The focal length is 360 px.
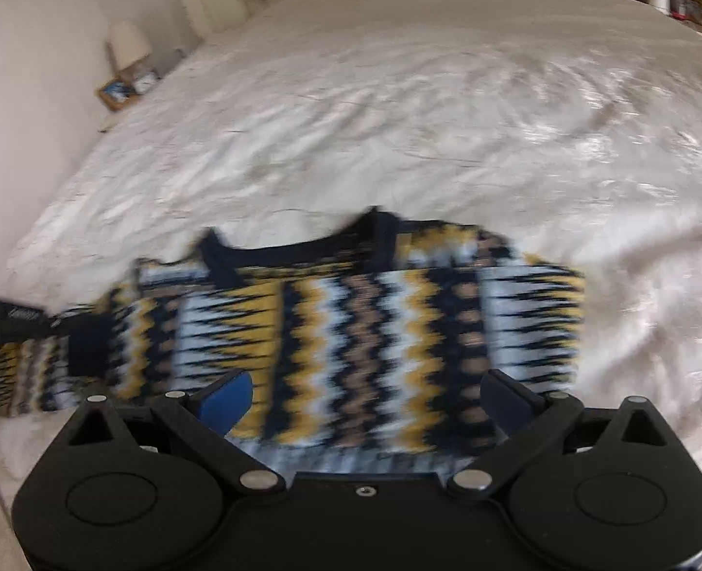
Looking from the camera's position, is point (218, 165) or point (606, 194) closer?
point (606, 194)

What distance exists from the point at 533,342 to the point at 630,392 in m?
0.073

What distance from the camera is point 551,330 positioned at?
188 millimetres

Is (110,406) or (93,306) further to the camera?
(93,306)

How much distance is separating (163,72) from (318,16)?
38.53 inches

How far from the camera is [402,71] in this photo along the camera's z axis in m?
0.495

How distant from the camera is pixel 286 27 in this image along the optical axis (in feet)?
2.937

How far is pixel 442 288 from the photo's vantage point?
0.229m

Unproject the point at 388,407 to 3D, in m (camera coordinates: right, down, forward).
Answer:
(0.021, 0.069, 0.197)

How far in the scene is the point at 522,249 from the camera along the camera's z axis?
9.33 inches

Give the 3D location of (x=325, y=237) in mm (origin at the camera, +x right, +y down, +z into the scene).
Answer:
(-22, -41, 303)

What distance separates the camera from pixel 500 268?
22.3 centimetres

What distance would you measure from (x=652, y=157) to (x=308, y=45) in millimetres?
774

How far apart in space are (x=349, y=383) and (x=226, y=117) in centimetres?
53.5

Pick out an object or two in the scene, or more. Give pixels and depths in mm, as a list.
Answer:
- knitted sweater (364,321): 234 mm
- lamp (128,38): 1147 mm
- white embroidered bedspread (437,116): 372 mm
- cuff (89,345): 281 mm

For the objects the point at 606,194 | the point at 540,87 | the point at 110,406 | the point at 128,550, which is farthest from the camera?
the point at 540,87

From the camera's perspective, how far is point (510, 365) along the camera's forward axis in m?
0.187

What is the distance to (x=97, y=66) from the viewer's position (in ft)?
3.977
